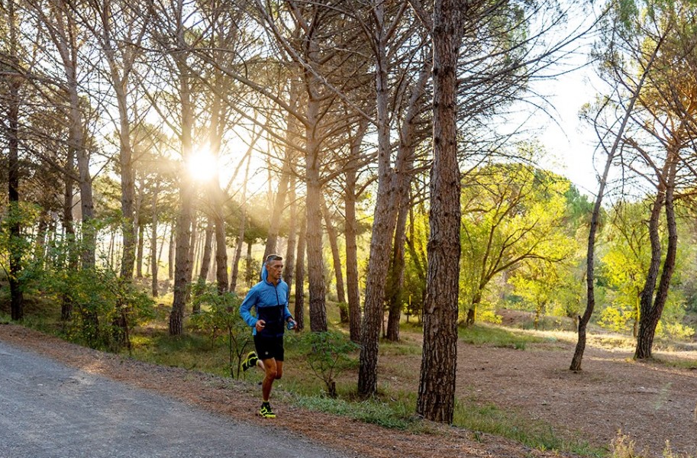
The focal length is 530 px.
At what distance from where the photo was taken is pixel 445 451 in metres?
5.16

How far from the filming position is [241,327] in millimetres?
10474

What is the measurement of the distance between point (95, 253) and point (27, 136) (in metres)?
7.08

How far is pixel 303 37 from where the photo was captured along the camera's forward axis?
11.0 metres

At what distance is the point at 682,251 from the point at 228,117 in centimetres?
2547

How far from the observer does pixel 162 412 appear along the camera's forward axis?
6.16 metres

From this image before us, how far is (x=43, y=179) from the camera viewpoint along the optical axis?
20.5 meters

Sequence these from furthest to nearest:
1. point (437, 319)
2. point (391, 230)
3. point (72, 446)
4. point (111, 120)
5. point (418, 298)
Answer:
1. point (418, 298)
2. point (111, 120)
3. point (391, 230)
4. point (437, 319)
5. point (72, 446)

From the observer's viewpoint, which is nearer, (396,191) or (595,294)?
(396,191)

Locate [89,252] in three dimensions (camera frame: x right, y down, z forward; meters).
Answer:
(-6.26, 0.57, 13.15)

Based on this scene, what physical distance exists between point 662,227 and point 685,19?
10.5 m

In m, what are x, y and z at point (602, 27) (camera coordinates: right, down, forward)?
(4.74, -3.74, 9.78)

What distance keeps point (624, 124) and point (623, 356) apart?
9346mm

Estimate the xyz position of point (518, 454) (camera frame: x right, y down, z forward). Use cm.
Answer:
(173, 229, 525)

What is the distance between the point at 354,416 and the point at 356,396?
10.0 feet

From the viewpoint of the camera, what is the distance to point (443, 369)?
23.3 feet

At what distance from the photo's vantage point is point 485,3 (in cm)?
1095

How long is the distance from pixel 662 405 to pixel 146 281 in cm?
3489

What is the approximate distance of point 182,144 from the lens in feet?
54.9

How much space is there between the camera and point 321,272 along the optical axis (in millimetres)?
13412

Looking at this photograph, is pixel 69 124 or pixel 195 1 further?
pixel 69 124

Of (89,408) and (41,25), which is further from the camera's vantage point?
(41,25)

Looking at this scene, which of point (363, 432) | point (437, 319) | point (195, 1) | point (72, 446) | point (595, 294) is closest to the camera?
point (72, 446)
